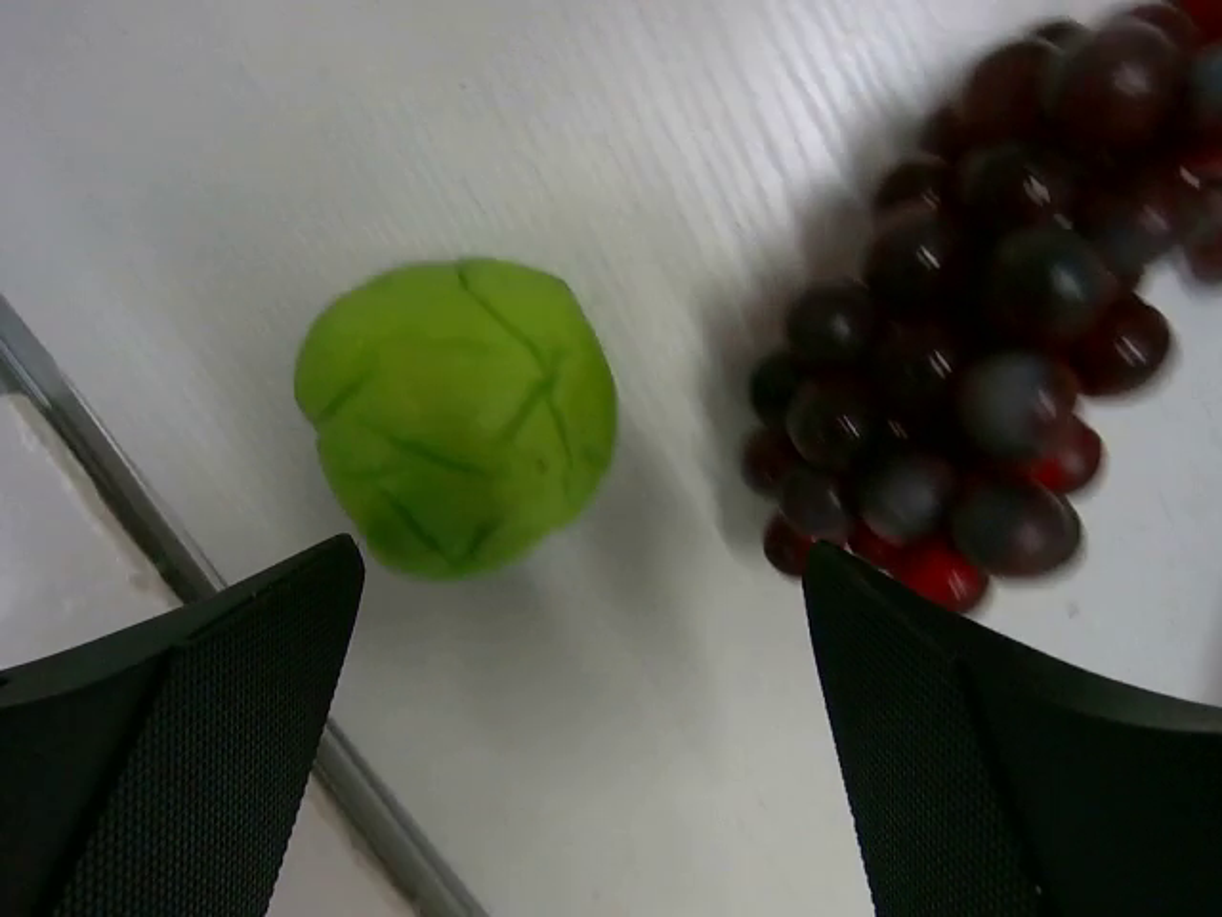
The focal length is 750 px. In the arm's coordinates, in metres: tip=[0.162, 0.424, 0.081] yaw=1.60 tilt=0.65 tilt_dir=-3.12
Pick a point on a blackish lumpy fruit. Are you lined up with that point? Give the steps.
Blackish lumpy fruit: pixel (1016, 530)
Where the gripper would land if lowered straight down: (582, 536)
Offset right in the image ≈ 0.080 m
Offset up in the image ≈ 0.010 m
Image right, in the arm's axes = (cos(yaw), sin(yaw)) = (cos(1.60), sin(1.60)) = (-0.029, 1.000)
Image up, in the arm's axes = (-sin(yaw), cos(yaw)) = (-1.000, -0.029)
Move = offset right × image right + offset up × image up = 0.080 × (-0.029, 1.000) + 0.010 × (-1.000, -0.029) = (-0.012, 0.080) m
Goal = tip + move = (0.162, 0.424) + (-0.012, 0.080) = (0.150, 0.504) m
Length of the move = √((-0.012)² + 0.080²) = 0.081 m
Lined up (within 0.02 m)? 0.081 ≥ 0.02, so no
